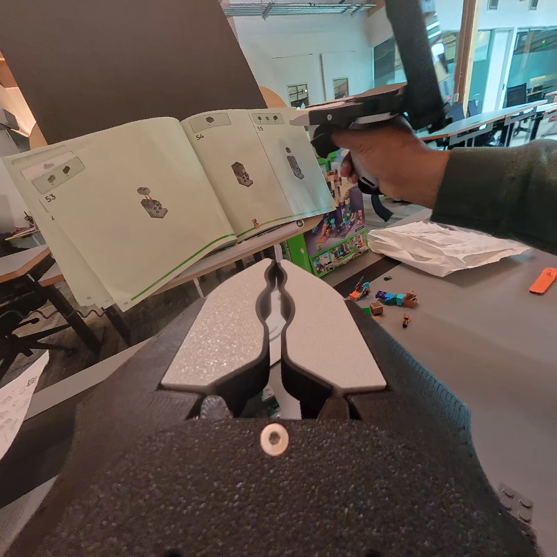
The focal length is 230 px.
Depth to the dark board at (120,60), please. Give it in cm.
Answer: 29.2
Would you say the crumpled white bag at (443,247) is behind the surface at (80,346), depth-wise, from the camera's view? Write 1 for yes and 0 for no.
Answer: 0
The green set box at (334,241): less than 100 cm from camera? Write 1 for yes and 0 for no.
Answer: 1
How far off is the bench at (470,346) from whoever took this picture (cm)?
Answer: 30.4
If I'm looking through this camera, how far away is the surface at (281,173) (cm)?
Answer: 35.0
